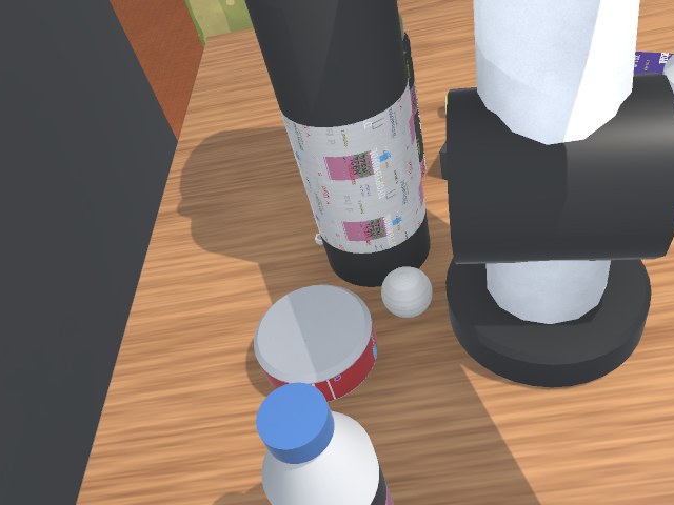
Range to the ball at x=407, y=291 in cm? 43.0 centimetres
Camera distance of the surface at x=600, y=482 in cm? 34.5 centimetres
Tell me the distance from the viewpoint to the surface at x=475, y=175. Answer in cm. 30.7 centimetres
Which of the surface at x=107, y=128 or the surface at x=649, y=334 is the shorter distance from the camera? the surface at x=649, y=334
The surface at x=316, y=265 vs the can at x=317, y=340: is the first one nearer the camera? no
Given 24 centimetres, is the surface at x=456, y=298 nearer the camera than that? no
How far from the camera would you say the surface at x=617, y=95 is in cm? 29.0 centimetres
